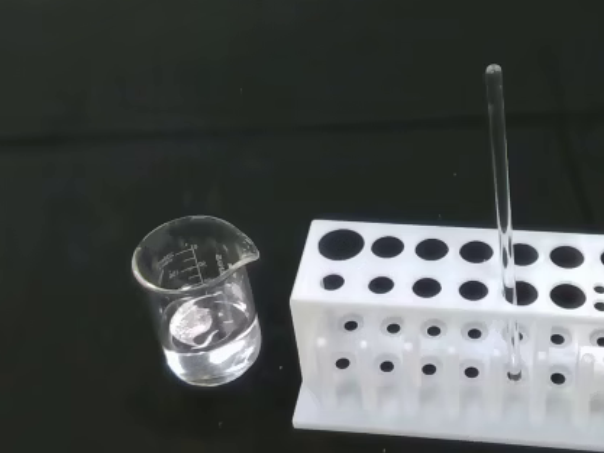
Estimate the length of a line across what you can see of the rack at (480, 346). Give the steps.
Real size: about 13.4 cm
Opposite edges: (471, 440), (488, 227)
Size in the image = sqrt((488 - 471)^2 + (440 - 227)^2) = 214 px
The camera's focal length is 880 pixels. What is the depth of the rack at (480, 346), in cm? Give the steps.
Depth = focal length * real size / size in the image = 880 * 13.4 / 214 = 55.1 cm
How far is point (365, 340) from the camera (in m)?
0.54
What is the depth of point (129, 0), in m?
0.98
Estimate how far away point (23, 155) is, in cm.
78.3
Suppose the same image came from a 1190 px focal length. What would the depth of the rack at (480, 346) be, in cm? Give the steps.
Depth = focal length * real size / size in the image = 1190 * 13.4 / 214 = 74.5 cm
